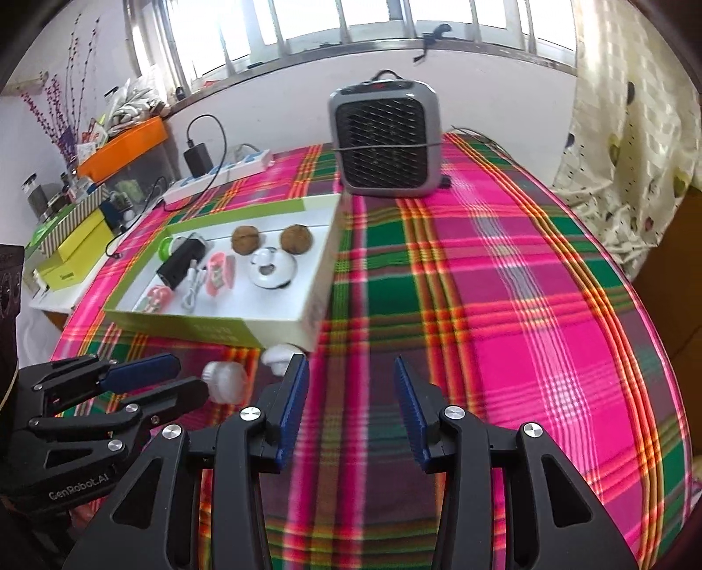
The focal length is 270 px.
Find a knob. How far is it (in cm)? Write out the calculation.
Position in the image: (279, 355)
Edge pixels: (269, 368), (291, 344)
Apparent span = √((291 - 269)² + (368 - 344)²) = 33 px
Physical span ≈ 1.9 cm
Distance from the camera = focal length · physical span / apparent span = 270 · 1.9 / 33 = 15.5 cm
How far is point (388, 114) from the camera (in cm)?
21.6
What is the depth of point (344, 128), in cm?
24.2
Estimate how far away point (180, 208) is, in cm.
43.1
